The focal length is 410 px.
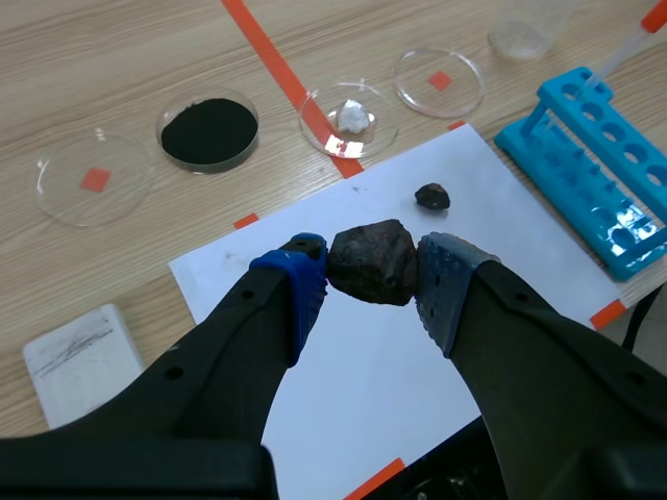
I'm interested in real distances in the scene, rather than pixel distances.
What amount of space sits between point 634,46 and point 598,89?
51 mm

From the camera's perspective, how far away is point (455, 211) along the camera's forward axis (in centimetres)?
34.6

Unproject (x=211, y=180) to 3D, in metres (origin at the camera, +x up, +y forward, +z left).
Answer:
(0.064, 0.343, 0.106)

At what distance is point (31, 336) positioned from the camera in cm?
28.1

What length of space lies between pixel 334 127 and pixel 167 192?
0.511 ft

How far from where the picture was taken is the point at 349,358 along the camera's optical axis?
0.951 feet

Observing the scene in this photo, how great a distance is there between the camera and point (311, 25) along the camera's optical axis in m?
0.430

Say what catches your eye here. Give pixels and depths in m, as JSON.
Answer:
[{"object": "dark brown mineral", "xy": [371, 259], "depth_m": 0.133}, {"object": "white block", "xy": [81, 353], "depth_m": 0.264}]

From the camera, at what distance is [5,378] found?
26.9cm

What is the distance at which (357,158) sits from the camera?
0.362 metres

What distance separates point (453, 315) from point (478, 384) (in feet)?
0.066

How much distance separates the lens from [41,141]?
1.146 feet

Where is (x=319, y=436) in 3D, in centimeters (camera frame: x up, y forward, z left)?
(-11.8, 26.7, 1.2)

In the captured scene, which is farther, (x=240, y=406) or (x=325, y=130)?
(x=325, y=130)

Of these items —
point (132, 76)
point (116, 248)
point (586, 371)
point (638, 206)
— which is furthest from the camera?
point (132, 76)

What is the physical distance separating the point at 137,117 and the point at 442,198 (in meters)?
0.279

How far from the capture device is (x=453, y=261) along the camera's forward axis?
0.118 metres

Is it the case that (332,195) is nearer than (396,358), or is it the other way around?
(396,358)
